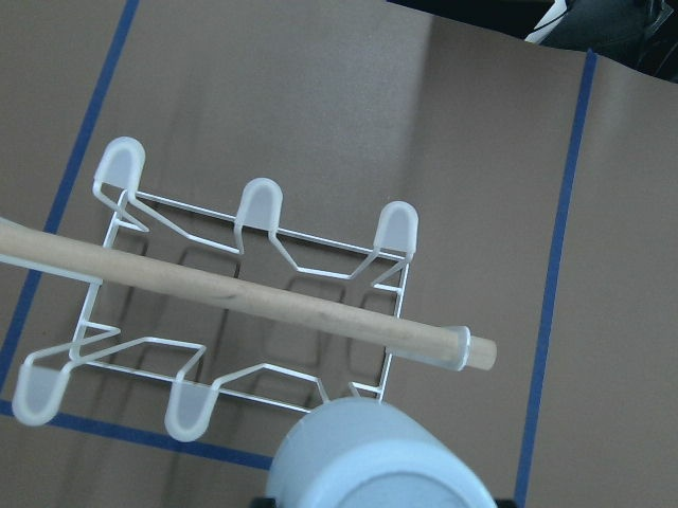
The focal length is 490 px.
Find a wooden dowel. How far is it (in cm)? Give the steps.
Pixel: (420, 339)
Edge pixels: (226, 307), (233, 278)
Span in the image = √((233 − 226)² + (307 − 278)²) = 30 px
Physical span ≈ 1.3 cm
Depth = focal length × physical span / span in the image = 490 × 1.3 / 30 = 21.2 cm
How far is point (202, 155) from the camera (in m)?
0.396
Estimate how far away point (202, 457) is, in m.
0.358
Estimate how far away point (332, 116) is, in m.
0.414
